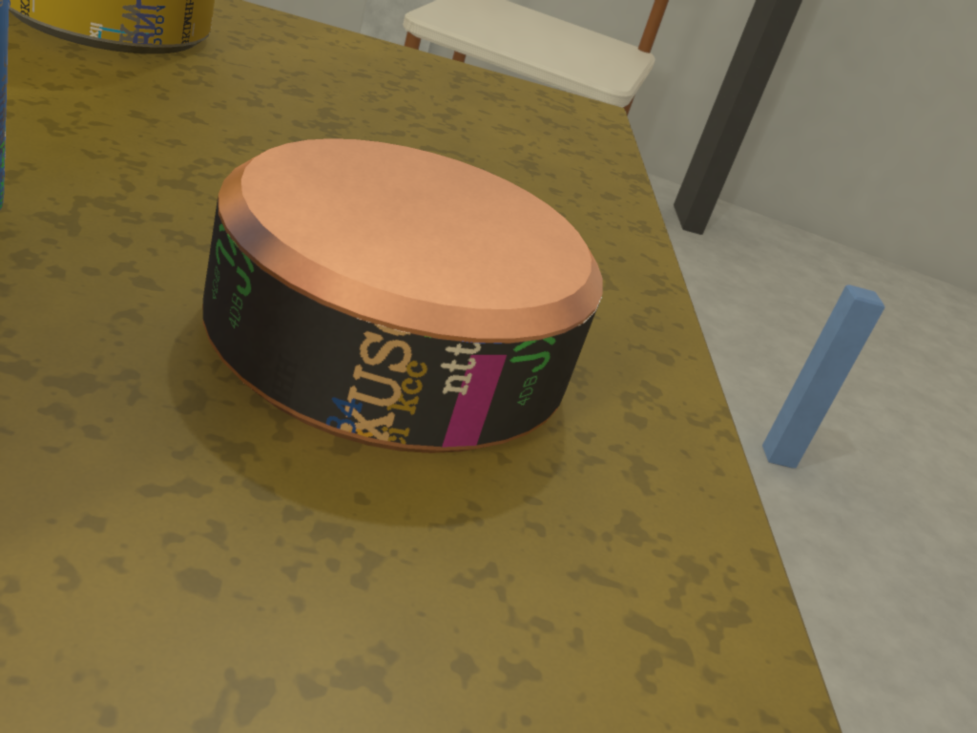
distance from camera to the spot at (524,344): 19 centimetres
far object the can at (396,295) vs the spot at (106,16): the spot at (106,16)
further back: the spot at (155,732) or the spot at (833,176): the spot at (833,176)
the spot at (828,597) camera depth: 149 centimetres
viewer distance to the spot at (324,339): 19 centimetres
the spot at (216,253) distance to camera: 20 centimetres
